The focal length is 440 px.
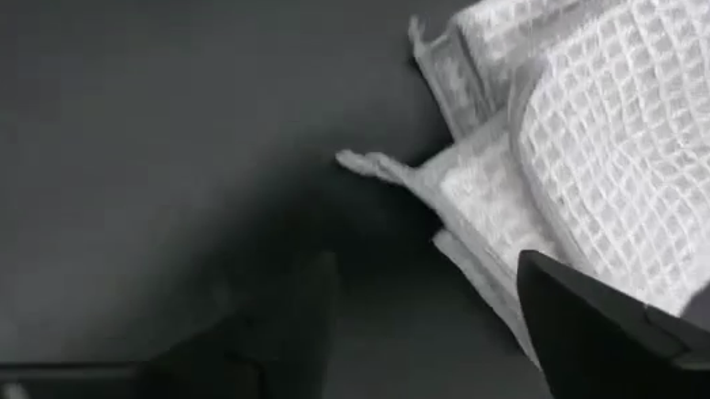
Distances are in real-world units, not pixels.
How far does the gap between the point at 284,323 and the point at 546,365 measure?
57 millimetres

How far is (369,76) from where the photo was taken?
0.496 ft

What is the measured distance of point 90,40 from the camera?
0.139 metres

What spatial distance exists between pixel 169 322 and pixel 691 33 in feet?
0.671

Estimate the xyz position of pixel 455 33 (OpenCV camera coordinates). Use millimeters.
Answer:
(35, -58, 149)

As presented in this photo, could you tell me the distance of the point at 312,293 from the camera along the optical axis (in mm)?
83

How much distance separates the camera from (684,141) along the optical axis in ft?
0.514

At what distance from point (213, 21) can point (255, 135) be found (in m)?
0.038

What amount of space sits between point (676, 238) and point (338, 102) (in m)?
0.132

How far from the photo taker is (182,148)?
0.476 ft

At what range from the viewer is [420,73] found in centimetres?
15.3

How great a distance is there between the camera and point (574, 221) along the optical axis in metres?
0.138

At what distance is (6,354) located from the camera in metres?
0.143

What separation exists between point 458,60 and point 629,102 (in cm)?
6.2

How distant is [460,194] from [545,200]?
0.029 meters

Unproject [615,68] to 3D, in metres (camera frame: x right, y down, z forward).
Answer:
(0.090, -0.045, 0.143)

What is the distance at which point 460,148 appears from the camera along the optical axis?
13.4cm

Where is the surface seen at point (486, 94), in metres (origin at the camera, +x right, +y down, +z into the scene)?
(0.046, -0.036, 0.149)
